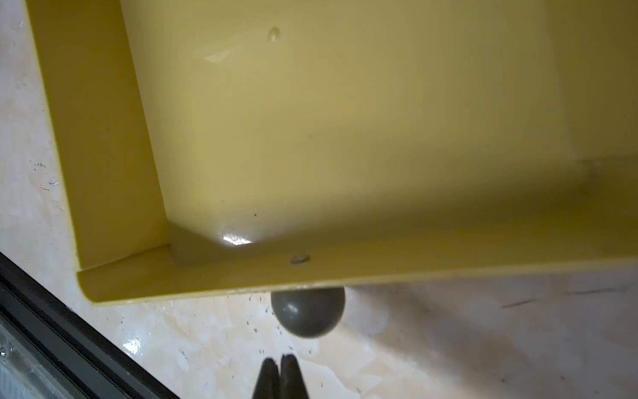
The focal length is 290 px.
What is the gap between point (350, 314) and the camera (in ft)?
0.452

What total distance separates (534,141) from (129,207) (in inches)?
7.08

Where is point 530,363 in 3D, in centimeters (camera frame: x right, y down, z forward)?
(7.8, 5.8, 11.8)

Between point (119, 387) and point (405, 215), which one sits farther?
point (119, 387)

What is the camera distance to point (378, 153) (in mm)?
127

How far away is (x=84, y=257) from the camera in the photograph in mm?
117

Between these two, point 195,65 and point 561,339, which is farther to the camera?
point 195,65

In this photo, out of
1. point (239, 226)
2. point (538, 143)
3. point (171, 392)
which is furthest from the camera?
point (171, 392)

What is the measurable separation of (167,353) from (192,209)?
0.098 meters

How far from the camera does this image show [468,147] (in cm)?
11.8

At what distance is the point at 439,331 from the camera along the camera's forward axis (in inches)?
4.98

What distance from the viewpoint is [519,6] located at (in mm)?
112

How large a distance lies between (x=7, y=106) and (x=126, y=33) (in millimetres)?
192

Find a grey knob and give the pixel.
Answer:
(307, 313)

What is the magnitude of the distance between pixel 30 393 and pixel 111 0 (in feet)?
1.097

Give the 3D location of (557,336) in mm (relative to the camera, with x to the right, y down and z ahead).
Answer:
(85, 47, 115)

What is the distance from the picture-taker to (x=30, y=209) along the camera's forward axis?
0.226 meters

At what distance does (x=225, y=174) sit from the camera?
0.150 m
